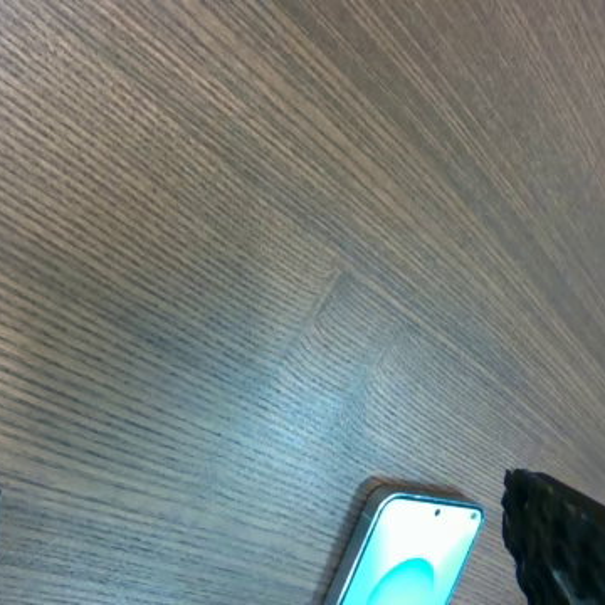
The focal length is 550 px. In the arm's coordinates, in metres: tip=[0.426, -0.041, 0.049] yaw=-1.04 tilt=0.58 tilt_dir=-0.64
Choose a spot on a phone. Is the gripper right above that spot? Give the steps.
Phone: pixel (417, 528)
Spot straight below the gripper: (134, 380)
Gap right in the picture ≈ 0.111 m
Gap up in the picture ≈ -0.082 m
Picture right, in the arm's axes = (cos(yaw), sin(yaw)) = (cos(-1.04), sin(-1.04)) = (0.506, -0.862)
Picture up, in the arm's axes = (-sin(yaw), cos(yaw)) = (0.862, 0.506)
Move = gap right × picture right + gap up × picture up = 0.111 × (0.506, -0.862) + (-0.082) × (0.862, 0.506) = (-0.015, -0.137) m
Target = tip + move = (0.426, -0.041) + (-0.015, -0.137) = (0.411, -0.178) m
Distance to move = √((-0.015)² + (-0.137)²) = 0.138 m
Lined up (within 0.02 m)? 0.138 ≥ 0.02, so no
